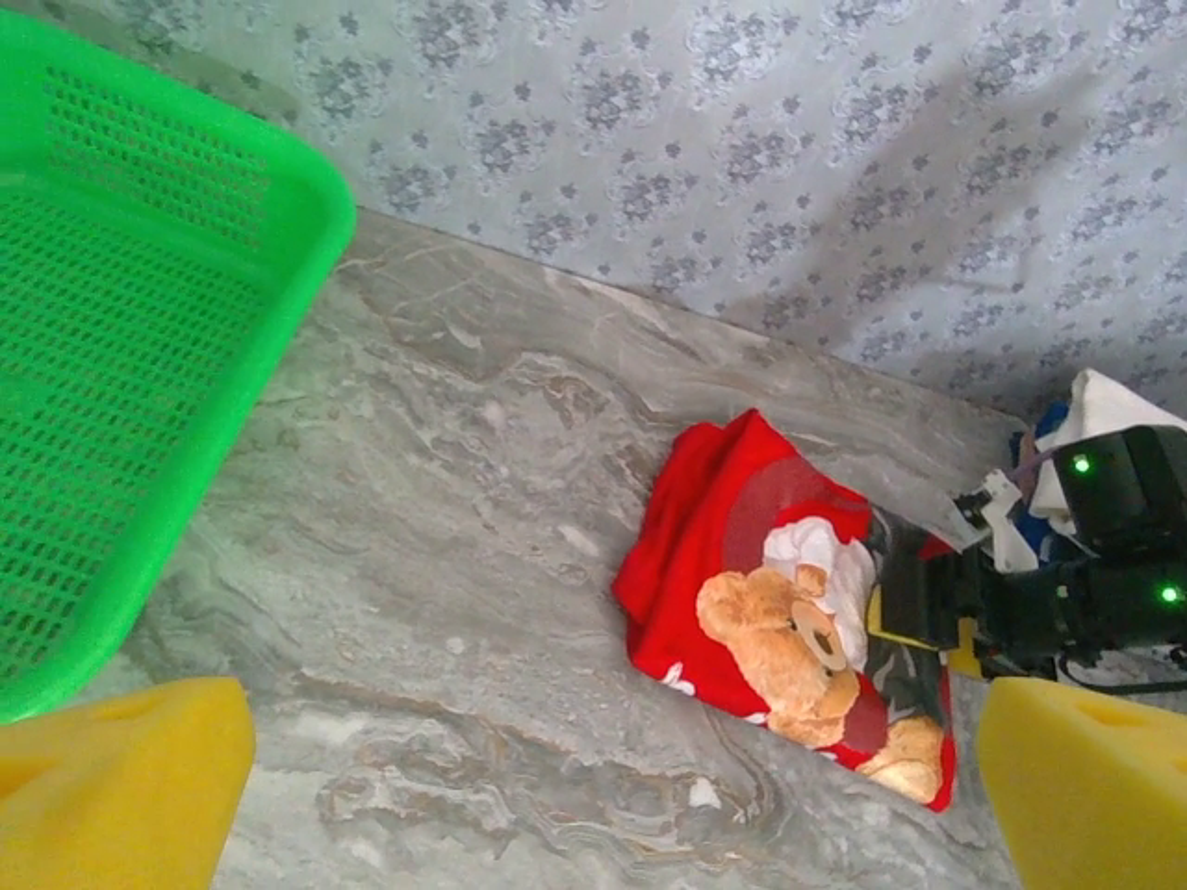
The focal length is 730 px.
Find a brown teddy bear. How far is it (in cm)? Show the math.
Pixel: (765, 616)
Edge pixels: (738, 573), (903, 792)
Apparent span = √((903 − 738)² + (792 − 573)²) = 274 px
Physical span ≈ 18.5 cm
Distance = focal length × physical span ÷ apparent span = 730 × 18.5 ÷ 274 = 49.3 cm
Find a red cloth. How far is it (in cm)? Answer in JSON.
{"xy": [718, 495], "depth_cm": 51.9}
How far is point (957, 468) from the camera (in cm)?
71.8
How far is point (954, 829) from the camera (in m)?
0.51
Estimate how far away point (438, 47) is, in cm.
47.5
